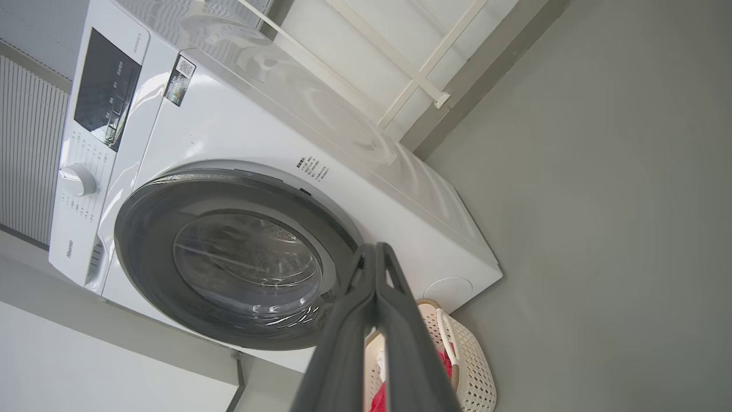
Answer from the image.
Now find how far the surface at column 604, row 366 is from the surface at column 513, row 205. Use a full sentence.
A straight line from the surface at column 513, row 205 to the surface at column 604, row 366 would be 405 millimetres long.
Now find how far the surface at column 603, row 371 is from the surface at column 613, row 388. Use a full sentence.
A straight line from the surface at column 613, row 388 to the surface at column 603, row 371 would be 25 millimetres long.
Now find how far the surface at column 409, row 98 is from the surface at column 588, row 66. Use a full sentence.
A straight line from the surface at column 588, row 66 to the surface at column 409, row 98 would be 725 millimetres long.
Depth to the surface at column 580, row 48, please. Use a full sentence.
Along the camera's viewing axis, the surface at column 580, row 48 is 775 millimetres out.
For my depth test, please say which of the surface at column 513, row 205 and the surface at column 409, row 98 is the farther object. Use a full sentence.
Between the surface at column 513, row 205 and the surface at column 409, row 98, the one lying at greater depth is the surface at column 409, row 98.
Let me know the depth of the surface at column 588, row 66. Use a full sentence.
The surface at column 588, row 66 appears at a camera distance of 717 millimetres.
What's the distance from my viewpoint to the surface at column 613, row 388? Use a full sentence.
The camera is separated from the surface at column 613, row 388 by 369 millimetres.
